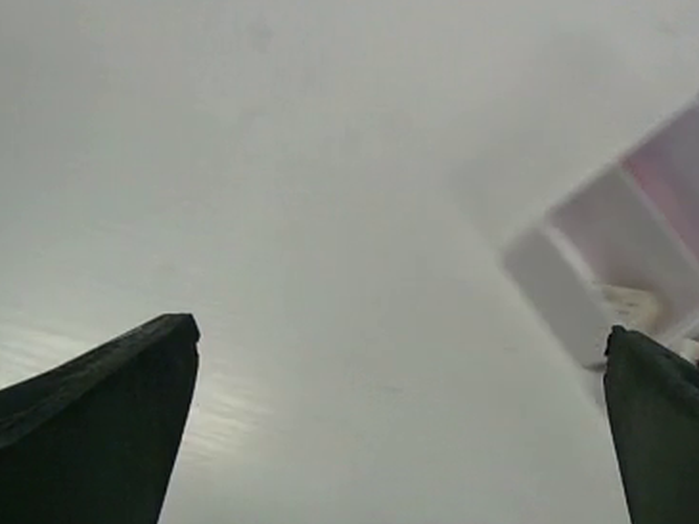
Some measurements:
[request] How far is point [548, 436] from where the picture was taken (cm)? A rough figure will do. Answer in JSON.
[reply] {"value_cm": 43}
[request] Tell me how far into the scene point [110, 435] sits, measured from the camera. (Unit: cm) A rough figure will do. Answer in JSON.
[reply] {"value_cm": 12}
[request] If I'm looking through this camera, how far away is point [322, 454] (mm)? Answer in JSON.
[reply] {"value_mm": 412}
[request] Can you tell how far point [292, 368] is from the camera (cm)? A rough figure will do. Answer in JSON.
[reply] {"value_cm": 42}
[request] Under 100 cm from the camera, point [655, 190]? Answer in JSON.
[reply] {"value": true}
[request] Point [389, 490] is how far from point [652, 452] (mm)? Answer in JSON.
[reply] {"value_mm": 314}
